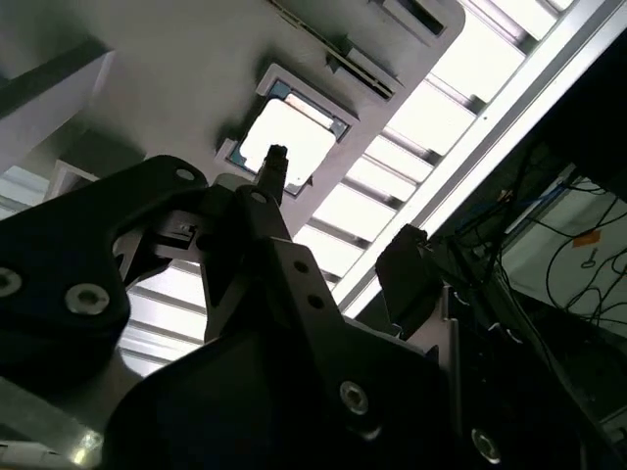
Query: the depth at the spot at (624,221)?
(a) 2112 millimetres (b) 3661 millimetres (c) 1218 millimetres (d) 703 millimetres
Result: c
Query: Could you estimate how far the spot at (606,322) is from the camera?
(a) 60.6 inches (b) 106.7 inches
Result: a
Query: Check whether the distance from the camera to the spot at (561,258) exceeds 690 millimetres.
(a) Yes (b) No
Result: a
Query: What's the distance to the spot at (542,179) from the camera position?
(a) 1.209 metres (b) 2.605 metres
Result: a
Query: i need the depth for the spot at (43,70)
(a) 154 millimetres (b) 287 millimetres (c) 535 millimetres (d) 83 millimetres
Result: a
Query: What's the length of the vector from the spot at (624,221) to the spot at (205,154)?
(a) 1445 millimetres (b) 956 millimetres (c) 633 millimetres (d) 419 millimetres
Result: a
